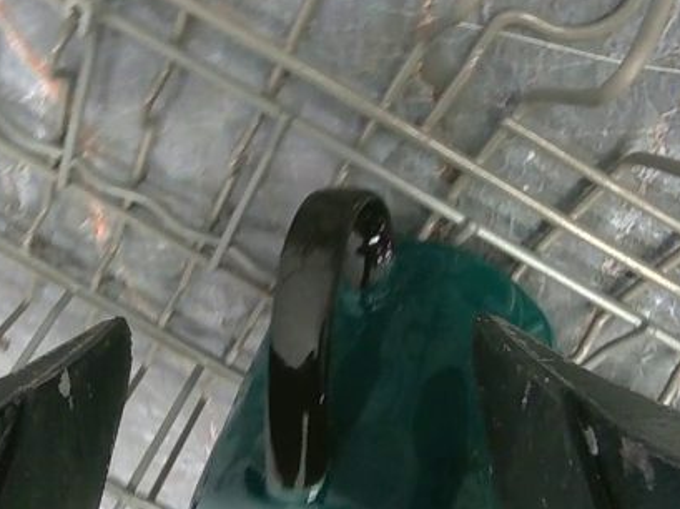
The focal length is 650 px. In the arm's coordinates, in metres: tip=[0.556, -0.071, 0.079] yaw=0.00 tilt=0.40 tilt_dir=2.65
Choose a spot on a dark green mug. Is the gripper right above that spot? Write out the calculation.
Dark green mug: pixel (343, 506)
Spot straight below the gripper: (299, 328)
Gap right in the image ≈ 0.020 m
Gap up in the image ≈ -0.016 m
Image right, in the arm's axes = (cos(yaw), sin(yaw)) = (cos(0.00), sin(0.00)) = (1.000, 0.000)
Image up, in the arm's axes = (-sin(yaw), cos(yaw)) = (0.000, 1.000)
Move = gap right * image right + gap up * image up = 0.020 * (1.000, 0.000) + (-0.016) * (0.000, 1.000) = (0.020, -0.016) m
Target = tip + move = (0.556, -0.071) + (0.020, -0.016) = (0.576, -0.087) m
Length of the move = sqrt(0.020^2 + (-0.016)^2) = 0.026 m
Lined up (within 0.02 m)? 0.026 >= 0.02, so no
